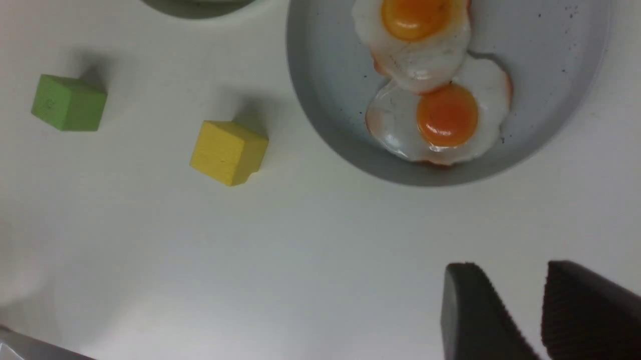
- Estimate the distance from the camera to point (343, 194). (in cm) A rough figure will do.
- Roughly 33 cm
- How far away does point (444, 18) sit from the point where this was shot, in cm? A rough figure will do.
- Roughly 28 cm
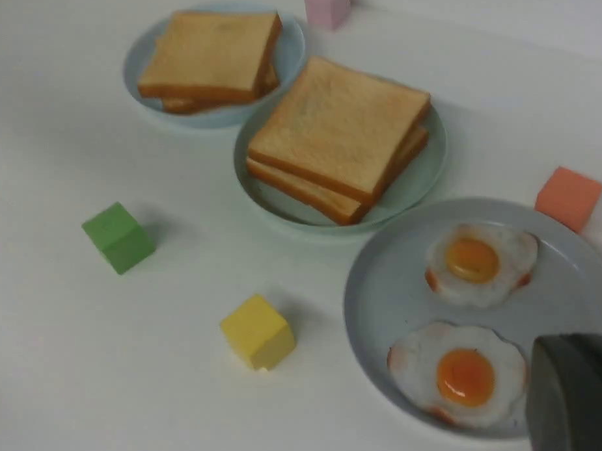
- Estimate the distance from the camera to point (151, 14). (in cm) A rough figure will do.
- Roughly 72 cm
- How far away does point (389, 283) sit from the point where this was shot, in cm? A rough figure will do.
- Roughly 44 cm
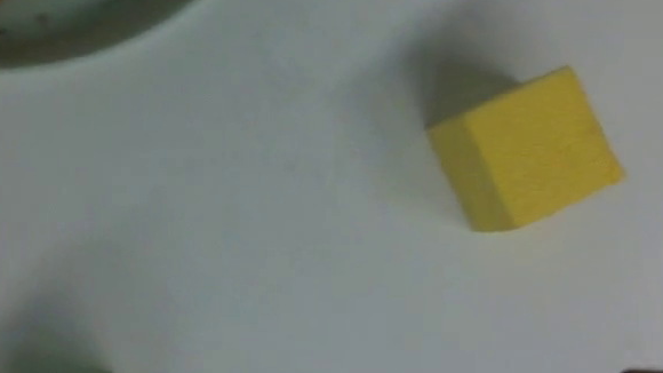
- Estimate the distance from the camera to point (521, 355). (in cm) A rough figure will do.
- Roughly 32 cm
- How far away does point (526, 355) sit from the point where this was shot, in cm? A rough figure will do.
- Roughly 32 cm
